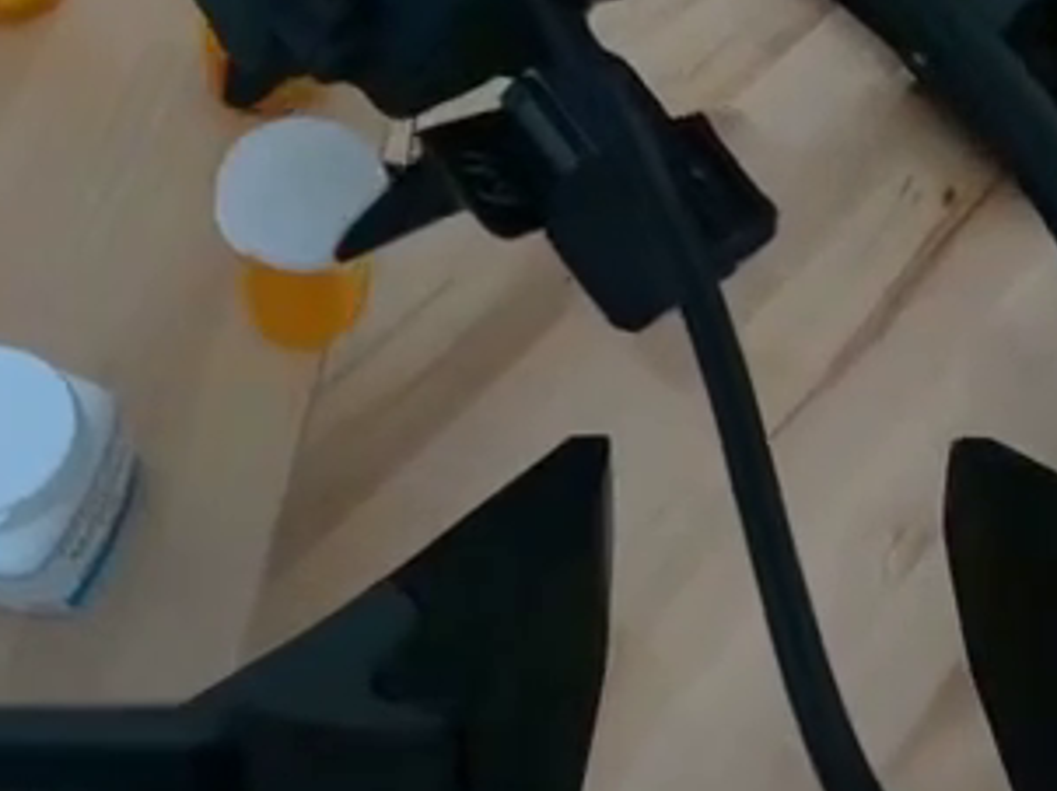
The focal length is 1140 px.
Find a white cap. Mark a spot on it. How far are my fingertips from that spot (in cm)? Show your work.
Where the fingertips would meet: at (794, 498), depth: about 11.0 cm
White cap: at (306, 173), depth: about 29.3 cm
Forward = object depth - fingertip depth = 29.3 - 11.0 = 18.3 cm
Right of the fingertips: about -11.0 cm
Down from the fingertips: about -5.2 cm
Straight-line distance = sqrt(forward^2 + right^2 + down^2) = sqrt(18.3^2 + (-11.0)^2 + (-5.2)^2) = 22.0 cm
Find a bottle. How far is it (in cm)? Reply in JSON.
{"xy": [1, 449], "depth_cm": 24.1}
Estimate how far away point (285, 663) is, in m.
0.064
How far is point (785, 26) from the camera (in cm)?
67.3
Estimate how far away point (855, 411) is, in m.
0.571
